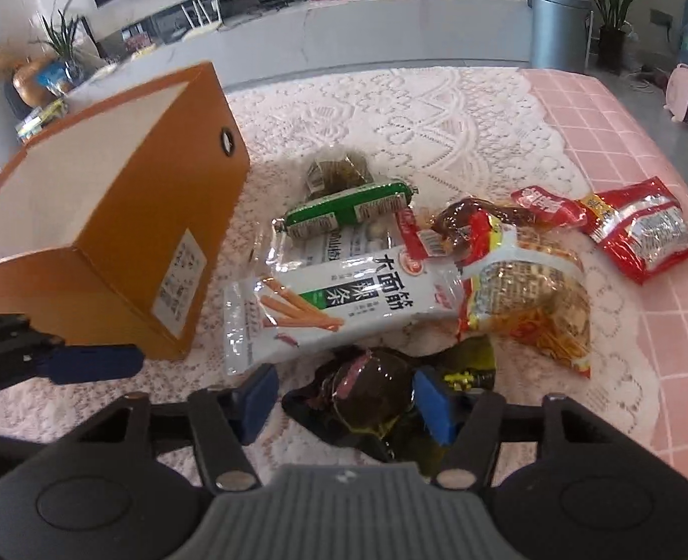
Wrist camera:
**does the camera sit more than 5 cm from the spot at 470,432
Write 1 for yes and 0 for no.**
1

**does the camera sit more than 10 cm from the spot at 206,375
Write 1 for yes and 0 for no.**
1

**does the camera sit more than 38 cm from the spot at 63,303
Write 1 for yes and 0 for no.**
0

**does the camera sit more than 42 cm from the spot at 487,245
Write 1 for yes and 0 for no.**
0

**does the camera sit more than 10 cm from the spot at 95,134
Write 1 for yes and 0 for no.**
1

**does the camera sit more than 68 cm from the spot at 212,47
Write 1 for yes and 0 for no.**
1

